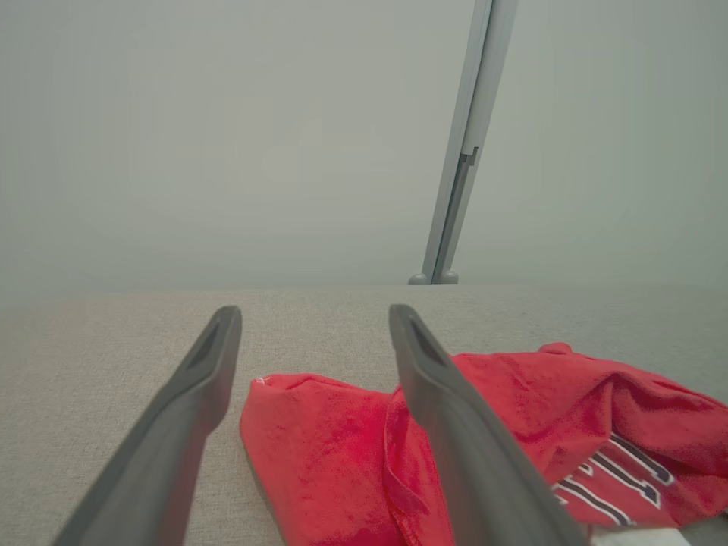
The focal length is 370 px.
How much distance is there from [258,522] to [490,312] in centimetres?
32.6

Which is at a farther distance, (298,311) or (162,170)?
(162,170)

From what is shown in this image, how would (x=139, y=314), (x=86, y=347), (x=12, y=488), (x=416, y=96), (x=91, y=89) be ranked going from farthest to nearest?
(x=416, y=96) > (x=91, y=89) > (x=139, y=314) > (x=86, y=347) > (x=12, y=488)

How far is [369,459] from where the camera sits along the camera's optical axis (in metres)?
0.20

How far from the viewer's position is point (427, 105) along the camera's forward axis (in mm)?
658

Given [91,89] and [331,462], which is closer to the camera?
[331,462]

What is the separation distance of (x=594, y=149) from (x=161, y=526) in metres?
0.91

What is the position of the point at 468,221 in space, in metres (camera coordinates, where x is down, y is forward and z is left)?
(-0.107, 0.801, -0.214)

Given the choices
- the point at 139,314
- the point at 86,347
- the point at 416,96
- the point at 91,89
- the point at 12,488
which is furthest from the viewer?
the point at 416,96

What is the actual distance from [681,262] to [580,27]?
2.080 ft

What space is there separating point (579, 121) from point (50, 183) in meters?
0.95

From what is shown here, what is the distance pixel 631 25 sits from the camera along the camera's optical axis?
66.8 cm

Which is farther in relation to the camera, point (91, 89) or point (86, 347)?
point (91, 89)

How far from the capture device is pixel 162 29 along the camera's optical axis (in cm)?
49.6

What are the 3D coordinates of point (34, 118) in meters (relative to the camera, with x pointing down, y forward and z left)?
(-0.234, 0.494, 0.496)

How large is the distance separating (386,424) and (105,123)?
0.61 m

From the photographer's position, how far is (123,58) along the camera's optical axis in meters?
0.50

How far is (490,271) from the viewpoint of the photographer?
0.87 m

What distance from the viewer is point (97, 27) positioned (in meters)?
0.47

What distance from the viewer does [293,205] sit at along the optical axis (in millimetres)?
677

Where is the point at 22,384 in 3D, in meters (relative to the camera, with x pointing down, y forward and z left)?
(0.093, 0.274, 0.282)

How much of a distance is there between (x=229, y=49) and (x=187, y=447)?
24.45 inches

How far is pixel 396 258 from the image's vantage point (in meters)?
0.79
